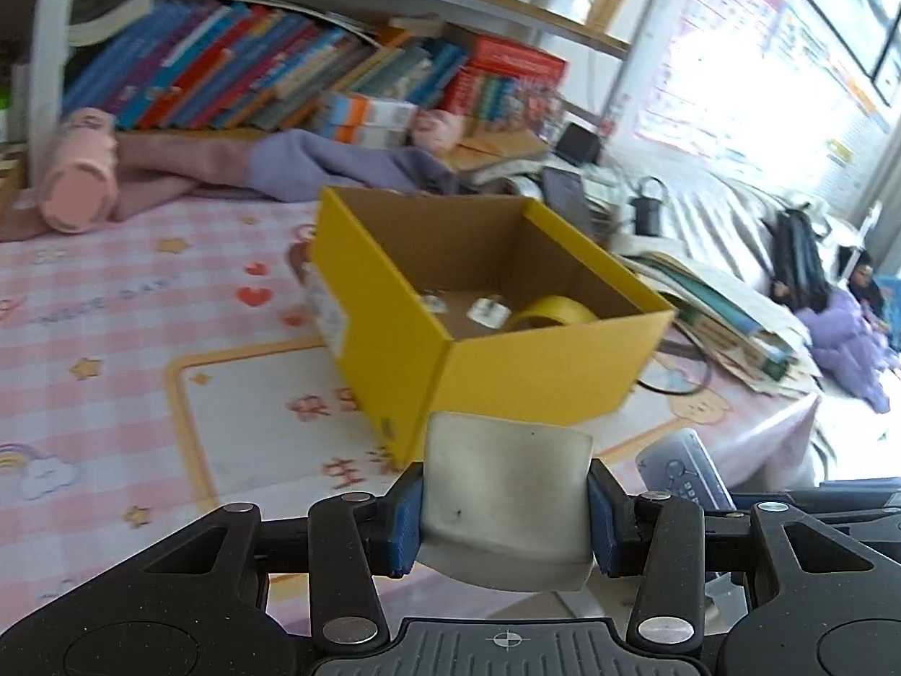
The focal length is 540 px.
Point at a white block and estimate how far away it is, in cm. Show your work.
Pixel: (508, 494)
Edges: (503, 590), (513, 421)
Apparent size = √((513 - 503)² + (590 - 421)²) = 169 px
Actual size ≈ 4.2 cm
Distance from the camera = focal length · actual size / apparent size = 540 · 4.2 / 169 = 13.4 cm
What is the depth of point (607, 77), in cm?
104.7
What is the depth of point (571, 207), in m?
0.787
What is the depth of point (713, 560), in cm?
9.0
